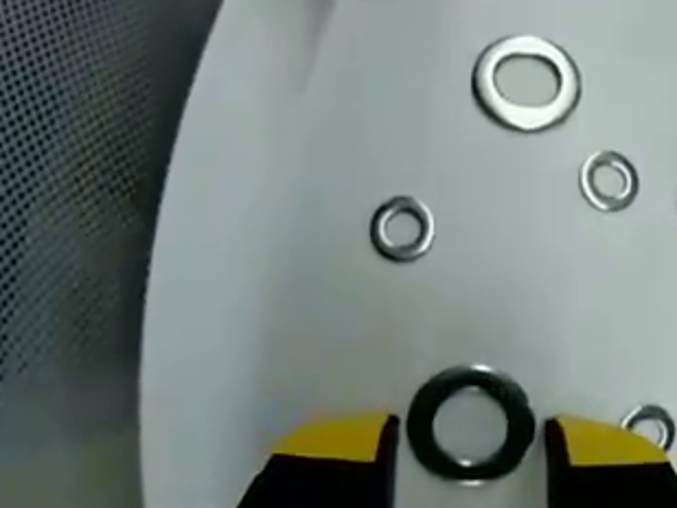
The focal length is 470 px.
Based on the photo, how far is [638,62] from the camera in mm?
124

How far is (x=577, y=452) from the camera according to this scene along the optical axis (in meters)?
0.08

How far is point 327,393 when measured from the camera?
133 mm

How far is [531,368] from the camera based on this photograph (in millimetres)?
119

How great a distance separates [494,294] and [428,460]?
52 mm

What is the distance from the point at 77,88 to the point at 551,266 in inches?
7.30

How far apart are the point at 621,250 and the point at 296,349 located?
0.330 feet

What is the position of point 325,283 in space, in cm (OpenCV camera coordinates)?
(-0.4, 0.9, 13.9)

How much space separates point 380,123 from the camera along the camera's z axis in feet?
0.47

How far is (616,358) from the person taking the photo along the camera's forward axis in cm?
11.3

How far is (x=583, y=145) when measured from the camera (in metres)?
0.12

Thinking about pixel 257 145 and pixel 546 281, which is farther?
pixel 257 145

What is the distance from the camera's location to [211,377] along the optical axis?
0.14 meters

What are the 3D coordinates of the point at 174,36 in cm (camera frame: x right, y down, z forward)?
(-8.0, -9.4, 18.6)

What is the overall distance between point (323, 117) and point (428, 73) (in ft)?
0.12

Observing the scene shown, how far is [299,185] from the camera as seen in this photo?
147 millimetres

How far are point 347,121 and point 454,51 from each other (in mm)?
43

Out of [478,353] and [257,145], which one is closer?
[478,353]

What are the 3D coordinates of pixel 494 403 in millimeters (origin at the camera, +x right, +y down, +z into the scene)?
(42, 43, 120)

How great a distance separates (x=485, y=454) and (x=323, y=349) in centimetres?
5.6
